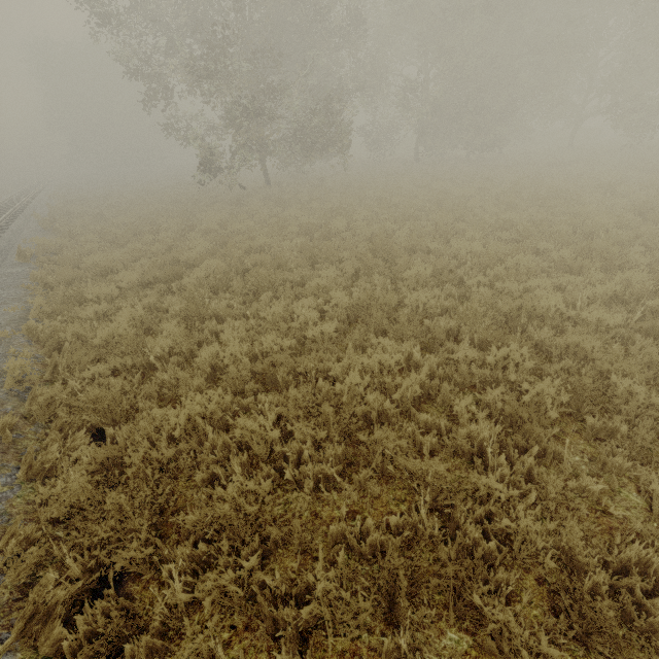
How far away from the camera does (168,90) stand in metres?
19.3

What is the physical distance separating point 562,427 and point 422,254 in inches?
228

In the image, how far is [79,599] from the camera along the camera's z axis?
293 centimetres

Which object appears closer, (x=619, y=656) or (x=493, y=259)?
(x=619, y=656)

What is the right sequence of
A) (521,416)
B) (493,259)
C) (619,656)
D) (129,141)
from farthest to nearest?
(129,141), (493,259), (521,416), (619,656)

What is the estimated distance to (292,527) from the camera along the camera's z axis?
3080 millimetres

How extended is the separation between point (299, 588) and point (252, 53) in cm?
2147

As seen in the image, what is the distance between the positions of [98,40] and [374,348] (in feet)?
75.9

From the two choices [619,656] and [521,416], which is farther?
[521,416]

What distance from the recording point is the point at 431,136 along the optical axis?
26047mm

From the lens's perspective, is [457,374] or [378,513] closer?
[378,513]

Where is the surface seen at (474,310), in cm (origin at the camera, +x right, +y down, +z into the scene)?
(249, -33, 568)

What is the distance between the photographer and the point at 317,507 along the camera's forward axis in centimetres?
348

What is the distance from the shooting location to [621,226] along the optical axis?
9.41 metres

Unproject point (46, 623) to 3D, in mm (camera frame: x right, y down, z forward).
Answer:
(-2248, 2339, 2621)

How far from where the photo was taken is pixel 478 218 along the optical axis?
1146cm

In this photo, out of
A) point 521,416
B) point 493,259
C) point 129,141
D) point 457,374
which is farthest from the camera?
point 129,141

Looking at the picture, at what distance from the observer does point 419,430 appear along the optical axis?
402 centimetres

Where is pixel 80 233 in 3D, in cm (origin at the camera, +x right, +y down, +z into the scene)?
(-1094, -424, 1450)

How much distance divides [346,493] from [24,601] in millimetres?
2879

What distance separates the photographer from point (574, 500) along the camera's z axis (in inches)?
130
